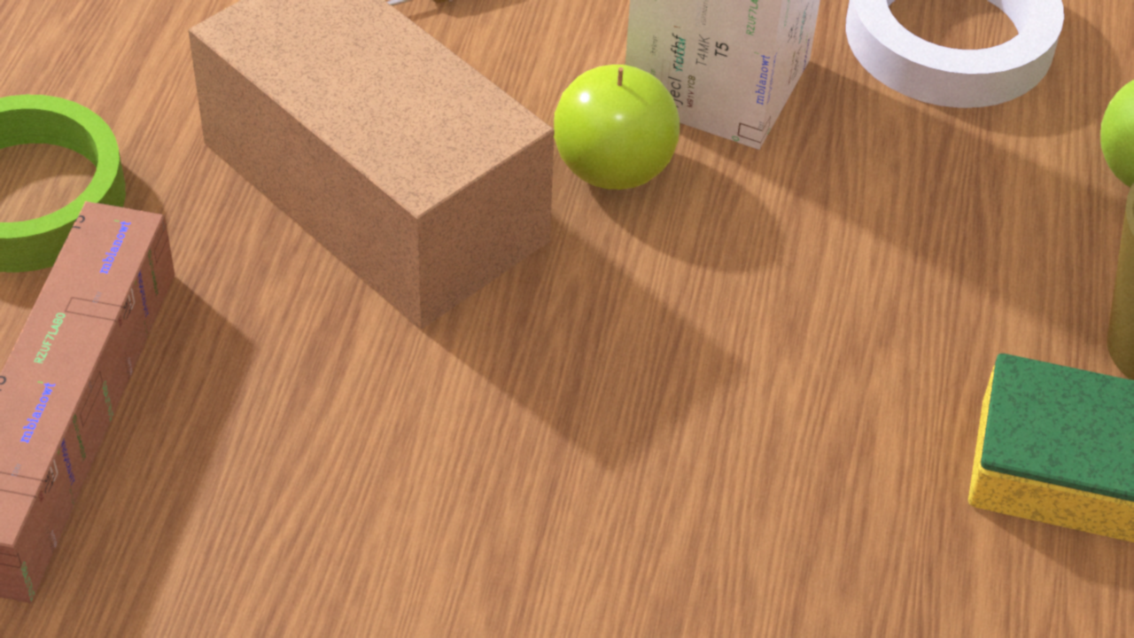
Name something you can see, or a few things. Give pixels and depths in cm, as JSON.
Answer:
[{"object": "box", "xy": [73, 377], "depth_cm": 86.3}]

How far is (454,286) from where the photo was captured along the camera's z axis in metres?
0.940

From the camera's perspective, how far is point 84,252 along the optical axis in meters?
0.909

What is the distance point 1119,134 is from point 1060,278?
77 millimetres

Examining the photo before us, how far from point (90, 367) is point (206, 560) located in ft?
0.317

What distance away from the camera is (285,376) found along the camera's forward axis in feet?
3.026

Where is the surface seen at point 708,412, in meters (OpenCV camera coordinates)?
(0.064, 0.042, 0.917)

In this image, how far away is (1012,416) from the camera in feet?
2.880

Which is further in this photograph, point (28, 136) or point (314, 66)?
point (28, 136)

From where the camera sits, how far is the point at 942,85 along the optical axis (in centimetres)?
104.1

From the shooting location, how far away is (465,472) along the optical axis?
35.08 inches

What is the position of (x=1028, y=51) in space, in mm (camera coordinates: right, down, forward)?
(237, -137, 1045)

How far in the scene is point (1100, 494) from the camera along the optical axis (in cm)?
85.8

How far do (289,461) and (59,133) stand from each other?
230 mm

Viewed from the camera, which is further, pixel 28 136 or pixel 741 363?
pixel 28 136

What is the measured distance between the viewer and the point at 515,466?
894 millimetres

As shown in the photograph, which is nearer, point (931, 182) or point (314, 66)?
point (314, 66)

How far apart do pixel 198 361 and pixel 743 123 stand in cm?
29.6
